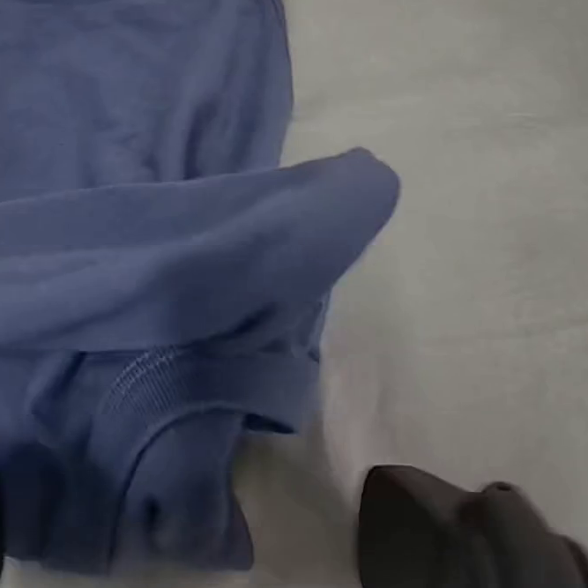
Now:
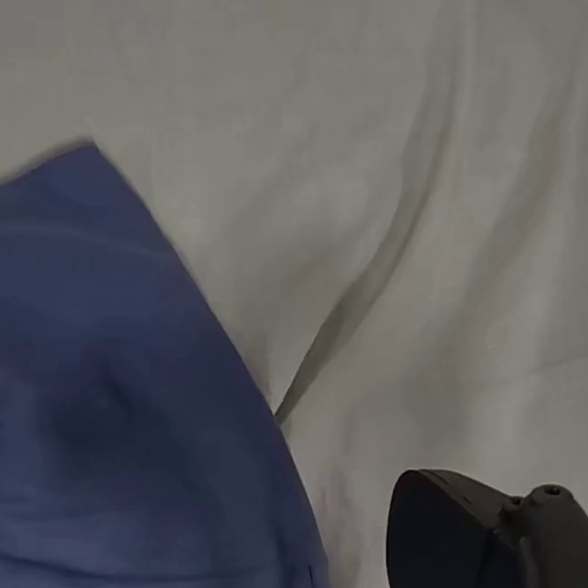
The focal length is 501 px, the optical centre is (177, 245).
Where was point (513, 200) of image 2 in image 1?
out of view
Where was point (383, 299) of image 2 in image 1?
out of view
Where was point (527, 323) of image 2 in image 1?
out of view
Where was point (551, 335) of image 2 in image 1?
out of view
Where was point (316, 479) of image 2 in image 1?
out of view
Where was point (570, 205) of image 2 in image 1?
out of view
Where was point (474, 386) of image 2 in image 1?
out of view
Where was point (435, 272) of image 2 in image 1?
out of view
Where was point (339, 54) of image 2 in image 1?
out of view
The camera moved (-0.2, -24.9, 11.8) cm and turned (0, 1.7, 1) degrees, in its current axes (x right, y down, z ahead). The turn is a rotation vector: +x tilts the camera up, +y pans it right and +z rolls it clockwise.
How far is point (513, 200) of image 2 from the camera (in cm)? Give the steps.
Same point in image 1: out of view, so can't triangulate
Estimated depth: about 20.5 cm
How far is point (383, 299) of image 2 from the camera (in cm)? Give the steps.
Same point in image 1: out of view, so can't triangulate
Estimated depth: about 18.4 cm
